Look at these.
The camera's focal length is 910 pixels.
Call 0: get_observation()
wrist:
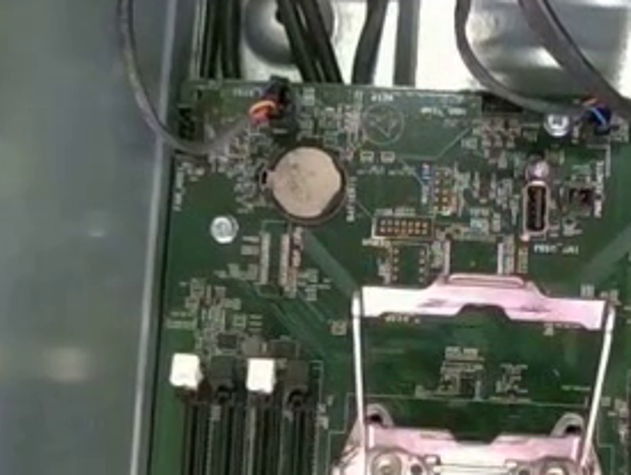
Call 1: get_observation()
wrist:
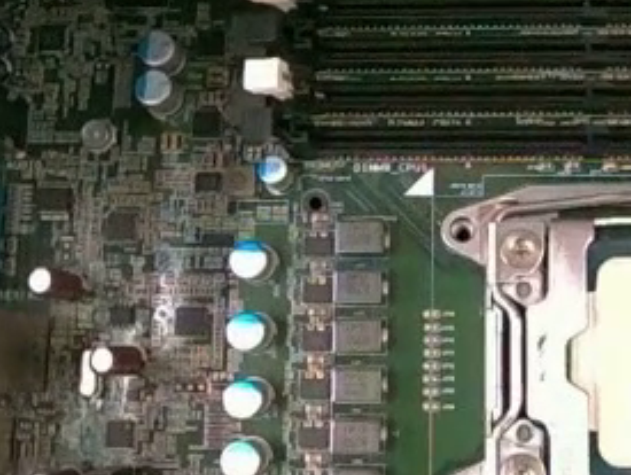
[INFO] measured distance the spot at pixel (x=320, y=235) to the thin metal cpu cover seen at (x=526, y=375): 5.4 centimeters
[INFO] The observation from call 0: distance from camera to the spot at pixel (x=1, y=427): 18.7 centimeters
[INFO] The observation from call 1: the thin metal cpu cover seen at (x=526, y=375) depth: 18.2 centimeters
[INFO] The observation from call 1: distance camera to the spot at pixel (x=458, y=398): 18.9 centimeters
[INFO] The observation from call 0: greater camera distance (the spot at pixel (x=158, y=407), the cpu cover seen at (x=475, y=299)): the spot at pixel (x=158, y=407)
